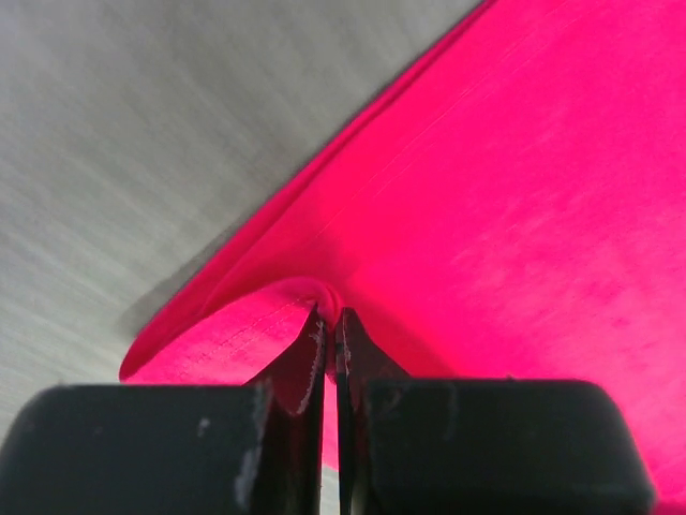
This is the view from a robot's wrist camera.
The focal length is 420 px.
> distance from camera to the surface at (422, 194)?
Approximately 15.2 cm
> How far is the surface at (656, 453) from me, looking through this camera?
Approximately 29.9 cm
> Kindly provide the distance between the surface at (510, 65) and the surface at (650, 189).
Approximately 8.5 cm
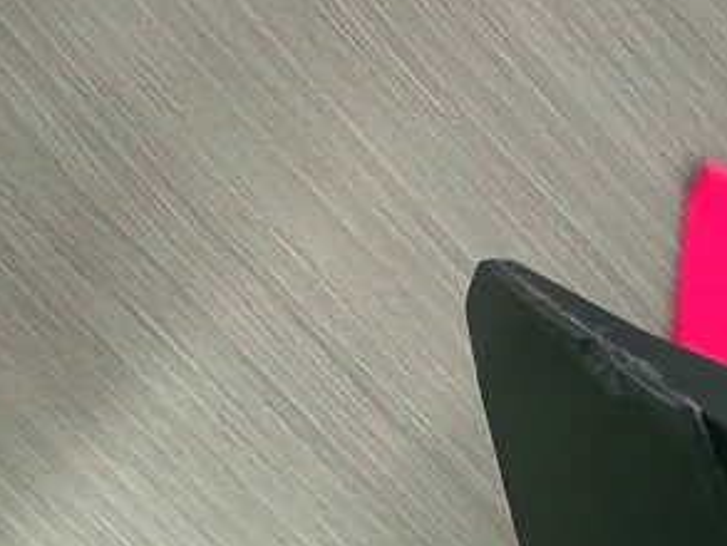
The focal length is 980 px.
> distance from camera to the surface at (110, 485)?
Approximately 35.0 cm
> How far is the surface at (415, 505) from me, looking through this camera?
Approximately 39.5 cm
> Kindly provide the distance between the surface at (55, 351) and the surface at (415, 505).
Approximately 15.1 cm
